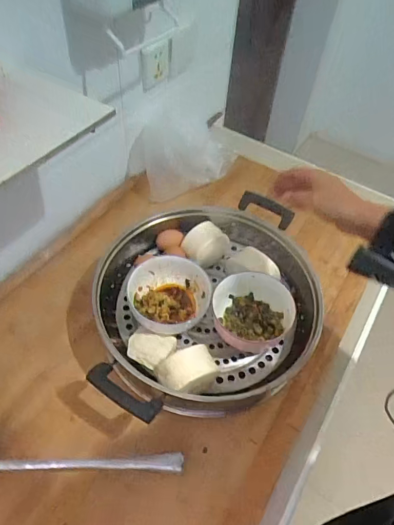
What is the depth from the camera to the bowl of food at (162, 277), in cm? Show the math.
Opposite edges: (126, 295), (212, 295)
Real size across the view ~ 14.6 cm
Size in pixels = 212 - 126 = 86 px
Focal length ~ 390 px
Depth = focal length * real size / size in pixels = 390 * 14.6 / 86 = 66.2 cm
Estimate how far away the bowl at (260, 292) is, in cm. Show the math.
Opposite edges: (212, 311), (296, 311)
Real size across the view ~ 14.2 cm
Size in pixels = 296 - 212 = 84 px
Depth = focal length * real size / size in pixels = 390 * 14.2 / 84 = 65.9 cm
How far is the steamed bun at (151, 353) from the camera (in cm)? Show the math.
Opposite edges: (127, 349), (175, 349)
Real size across the view ~ 7.8 cm
Size in pixels = 175 - 127 = 48 px
Depth = focal length * real size / size in pixels = 390 * 7.8 / 48 = 63.4 cm
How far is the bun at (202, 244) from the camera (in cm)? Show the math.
Opposite edges: (189, 258), (219, 228)
Real size across the view ~ 8.3 cm
Size in pixels = sqrt((219 - 189)**2 + (258 - 228)**2) = 42 px
Depth = focal length * real size / size in pixels = 390 * 8.3 / 42 = 77.1 cm
